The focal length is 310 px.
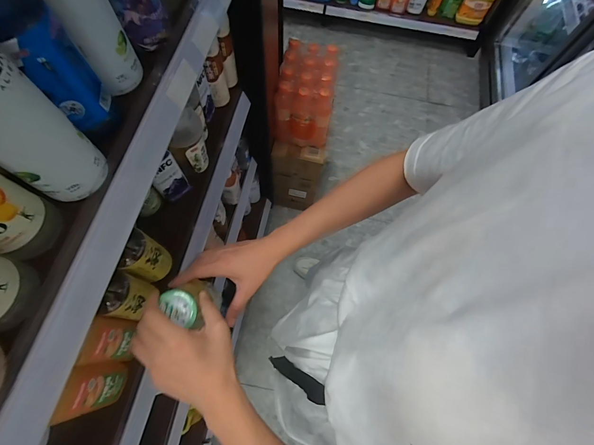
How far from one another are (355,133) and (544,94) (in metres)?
1.607

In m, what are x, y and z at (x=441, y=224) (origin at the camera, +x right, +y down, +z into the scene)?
(0.113, 0.001, 0.241)

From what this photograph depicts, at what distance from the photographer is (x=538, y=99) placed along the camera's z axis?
22.5 centimetres

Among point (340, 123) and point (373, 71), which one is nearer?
point (340, 123)

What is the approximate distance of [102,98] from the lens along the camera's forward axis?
316 millimetres

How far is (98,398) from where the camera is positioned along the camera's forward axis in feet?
1.457

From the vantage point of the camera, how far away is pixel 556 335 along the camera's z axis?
157 mm

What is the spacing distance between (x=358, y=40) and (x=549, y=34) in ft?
3.546

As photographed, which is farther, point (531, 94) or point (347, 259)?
point (347, 259)

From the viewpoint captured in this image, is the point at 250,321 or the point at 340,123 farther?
the point at 340,123

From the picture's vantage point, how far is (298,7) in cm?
192.3

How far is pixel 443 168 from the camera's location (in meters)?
0.314

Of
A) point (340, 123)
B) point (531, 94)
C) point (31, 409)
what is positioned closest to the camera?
point (531, 94)

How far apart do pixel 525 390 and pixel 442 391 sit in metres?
0.045

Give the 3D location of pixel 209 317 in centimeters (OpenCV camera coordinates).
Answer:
(-10.0, 10.8, 34.8)

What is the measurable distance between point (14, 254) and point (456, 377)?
1.213ft

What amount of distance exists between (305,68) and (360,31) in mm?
1427

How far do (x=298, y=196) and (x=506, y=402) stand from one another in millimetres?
1307

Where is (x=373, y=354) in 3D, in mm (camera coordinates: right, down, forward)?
(60, 104, 240)

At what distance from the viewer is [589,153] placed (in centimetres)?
17.5

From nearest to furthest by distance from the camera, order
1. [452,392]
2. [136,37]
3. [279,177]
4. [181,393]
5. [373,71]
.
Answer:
1. [452,392]
2. [181,393]
3. [136,37]
4. [279,177]
5. [373,71]

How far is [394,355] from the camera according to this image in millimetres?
224

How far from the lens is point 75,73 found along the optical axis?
276mm
